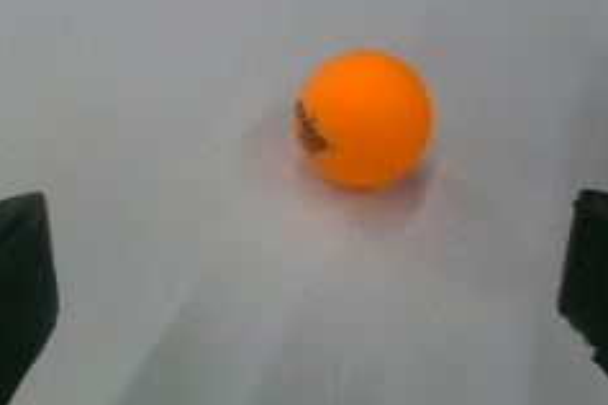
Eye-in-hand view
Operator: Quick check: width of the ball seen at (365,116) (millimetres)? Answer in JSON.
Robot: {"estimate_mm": 38}
